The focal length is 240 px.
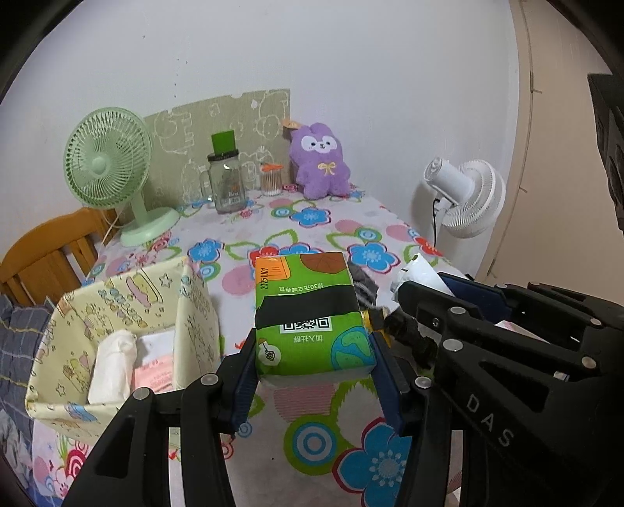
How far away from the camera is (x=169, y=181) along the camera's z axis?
1.772 feet

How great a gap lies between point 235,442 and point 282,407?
5.6 cm

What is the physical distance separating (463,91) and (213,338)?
41.38 inches

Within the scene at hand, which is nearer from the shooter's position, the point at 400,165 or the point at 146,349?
the point at 146,349

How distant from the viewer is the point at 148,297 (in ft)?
0.69

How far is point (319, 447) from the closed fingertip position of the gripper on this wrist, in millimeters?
114

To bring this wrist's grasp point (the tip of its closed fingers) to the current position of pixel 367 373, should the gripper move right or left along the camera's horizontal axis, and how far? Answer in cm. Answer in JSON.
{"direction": "right", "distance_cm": 2.4}

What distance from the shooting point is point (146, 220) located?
468 millimetres

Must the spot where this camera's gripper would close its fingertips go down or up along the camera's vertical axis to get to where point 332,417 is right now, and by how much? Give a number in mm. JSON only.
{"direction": "down", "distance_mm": 92}

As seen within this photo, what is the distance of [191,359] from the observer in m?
0.14

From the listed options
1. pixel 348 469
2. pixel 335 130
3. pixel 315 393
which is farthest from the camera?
pixel 335 130

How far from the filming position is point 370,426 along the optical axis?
0.569 ft

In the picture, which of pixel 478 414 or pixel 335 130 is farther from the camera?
pixel 335 130

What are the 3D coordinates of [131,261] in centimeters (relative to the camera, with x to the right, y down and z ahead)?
(-37.1, -2.2, 38.3)

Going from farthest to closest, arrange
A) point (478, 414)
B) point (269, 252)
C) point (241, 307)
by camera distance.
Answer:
point (269, 252) → point (241, 307) → point (478, 414)

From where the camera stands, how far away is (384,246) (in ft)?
1.27

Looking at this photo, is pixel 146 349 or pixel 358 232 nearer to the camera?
pixel 146 349

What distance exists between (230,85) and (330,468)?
0.73m

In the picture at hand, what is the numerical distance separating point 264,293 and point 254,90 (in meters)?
0.60

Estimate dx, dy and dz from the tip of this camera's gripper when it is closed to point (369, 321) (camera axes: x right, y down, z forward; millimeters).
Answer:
(56, 15, 106)

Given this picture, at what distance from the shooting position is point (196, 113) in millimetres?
458

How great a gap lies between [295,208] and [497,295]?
465 mm

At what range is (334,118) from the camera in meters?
0.57

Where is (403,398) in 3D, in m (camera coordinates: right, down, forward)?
(0.029, 0.041, 0.067)

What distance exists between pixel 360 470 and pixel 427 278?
0.16 metres

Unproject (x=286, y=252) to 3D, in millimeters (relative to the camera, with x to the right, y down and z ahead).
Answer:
(-44, -31, 380)

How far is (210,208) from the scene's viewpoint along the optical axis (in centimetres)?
55.3
